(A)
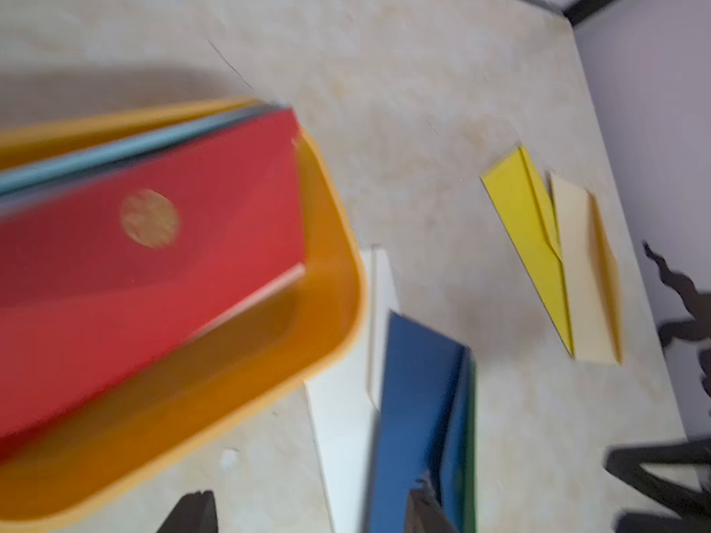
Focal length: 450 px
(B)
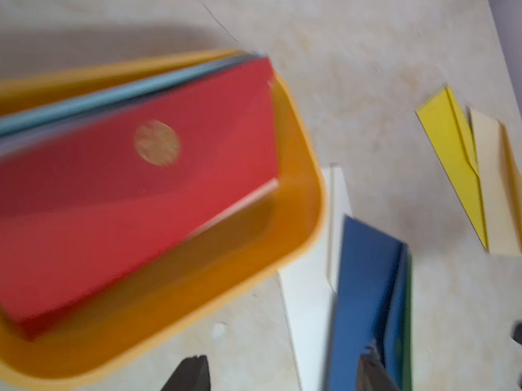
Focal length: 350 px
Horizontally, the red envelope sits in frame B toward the left.
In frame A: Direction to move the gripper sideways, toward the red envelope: left.
